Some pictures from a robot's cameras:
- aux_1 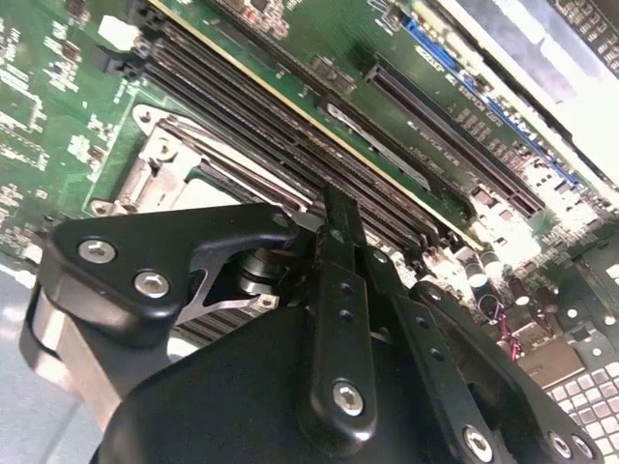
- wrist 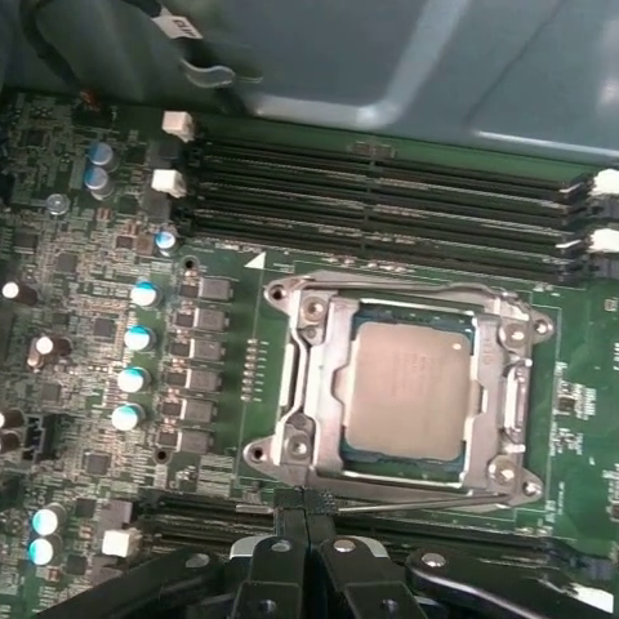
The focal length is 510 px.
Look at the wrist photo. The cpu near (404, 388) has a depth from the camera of 17.2 centimetres.
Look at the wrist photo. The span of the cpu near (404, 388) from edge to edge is 4.6 centimetres.
